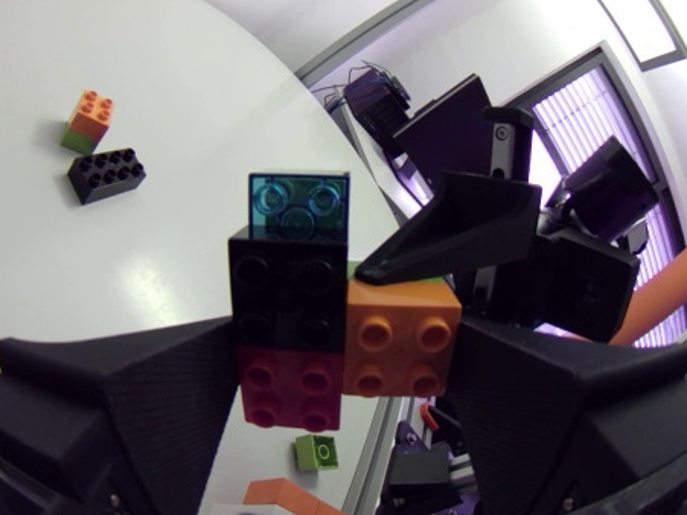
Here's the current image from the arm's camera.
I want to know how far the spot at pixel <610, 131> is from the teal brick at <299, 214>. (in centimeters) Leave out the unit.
290.7
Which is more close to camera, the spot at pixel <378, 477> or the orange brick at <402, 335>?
orange brick at <402, 335>
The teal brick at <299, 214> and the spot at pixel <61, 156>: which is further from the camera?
spot at pixel <61, 156>
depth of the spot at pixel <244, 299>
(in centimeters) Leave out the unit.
9.5
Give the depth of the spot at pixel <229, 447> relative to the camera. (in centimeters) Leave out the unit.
21.6
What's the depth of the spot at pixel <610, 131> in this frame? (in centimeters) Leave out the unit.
193.6
